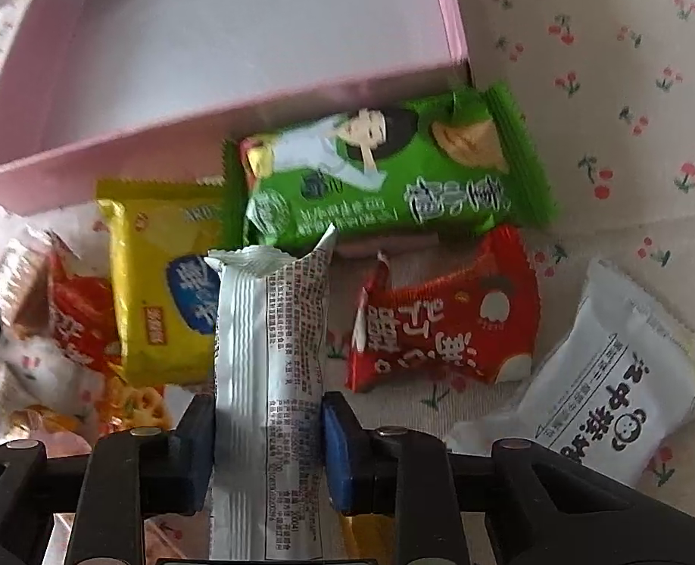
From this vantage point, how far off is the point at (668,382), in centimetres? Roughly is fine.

approximately 16 centimetres

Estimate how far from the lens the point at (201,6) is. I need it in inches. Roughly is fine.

approximately 12 inches

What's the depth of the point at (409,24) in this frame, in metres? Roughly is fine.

approximately 0.26 metres

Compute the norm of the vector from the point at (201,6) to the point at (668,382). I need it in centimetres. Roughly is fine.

approximately 31 centimetres

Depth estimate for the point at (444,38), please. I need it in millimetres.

approximately 248 millimetres

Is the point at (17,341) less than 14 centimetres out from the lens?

no

